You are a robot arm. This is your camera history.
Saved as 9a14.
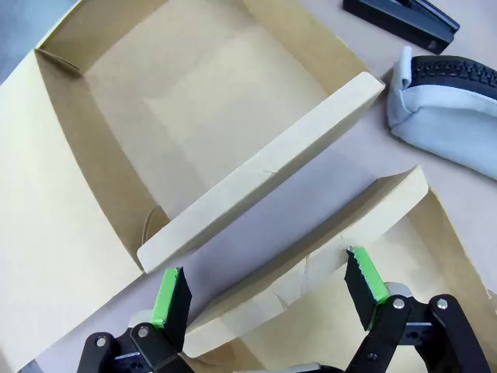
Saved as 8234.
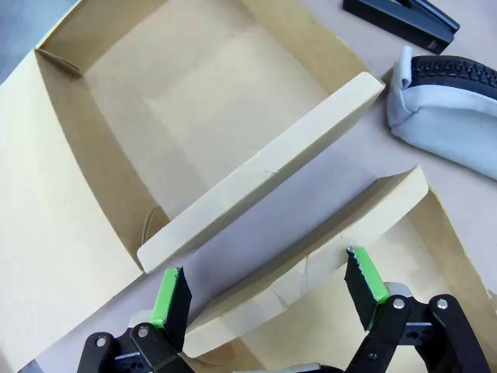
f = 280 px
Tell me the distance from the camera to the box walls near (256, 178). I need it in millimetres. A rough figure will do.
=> The camera is separated from the box walls near (256, 178) by 159 mm.
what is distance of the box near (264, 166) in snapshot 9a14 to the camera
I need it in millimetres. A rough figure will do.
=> Measured from the camera, the box near (264, 166) in snapshot 9a14 is 158 mm away.
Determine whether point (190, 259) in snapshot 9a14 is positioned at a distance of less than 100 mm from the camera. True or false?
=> false
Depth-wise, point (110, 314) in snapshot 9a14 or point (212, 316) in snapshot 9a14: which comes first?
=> Of point (110, 314) in snapshot 9a14 and point (212, 316) in snapshot 9a14, the lower depth value goes to point (212, 316) in snapshot 9a14.
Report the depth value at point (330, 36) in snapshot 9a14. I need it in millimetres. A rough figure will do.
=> Point (330, 36) in snapshot 9a14 is at a depth of 166 mm.
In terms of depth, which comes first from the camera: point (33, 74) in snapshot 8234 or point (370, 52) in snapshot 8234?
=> Looking at point (33, 74) in snapshot 8234 and point (370, 52) in snapshot 8234, the camera sits closer to point (33, 74) in snapshot 8234.
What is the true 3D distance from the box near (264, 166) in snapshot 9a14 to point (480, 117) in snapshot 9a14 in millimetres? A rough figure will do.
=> A string stretched from the box near (264, 166) in snapshot 9a14 to point (480, 117) in snapshot 9a14 would measure 171 mm.
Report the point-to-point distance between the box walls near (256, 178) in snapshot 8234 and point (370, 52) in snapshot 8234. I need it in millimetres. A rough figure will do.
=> The direct distance between the box walls near (256, 178) in snapshot 8234 and point (370, 52) in snapshot 8234 works out to 191 mm.
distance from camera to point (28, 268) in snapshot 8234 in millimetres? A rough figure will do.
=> Along the camera's viewing axis, point (28, 268) in snapshot 8234 is 158 mm out.
